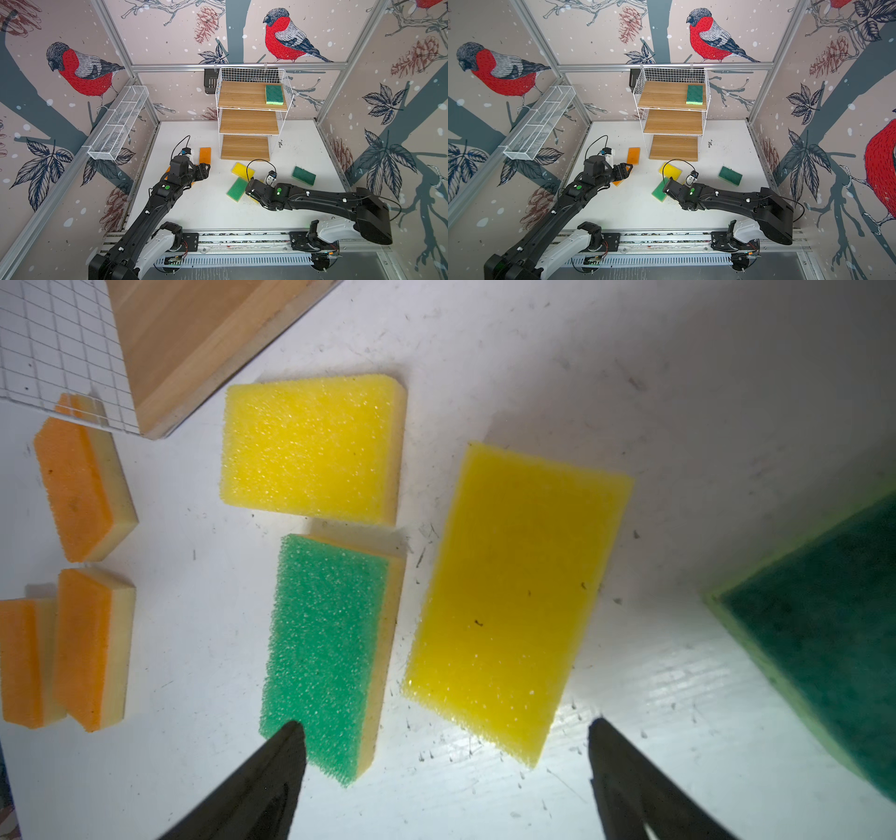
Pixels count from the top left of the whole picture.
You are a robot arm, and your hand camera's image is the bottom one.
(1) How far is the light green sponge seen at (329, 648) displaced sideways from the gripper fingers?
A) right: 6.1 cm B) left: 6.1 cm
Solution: B
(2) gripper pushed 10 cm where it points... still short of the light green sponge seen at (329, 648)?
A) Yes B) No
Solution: B
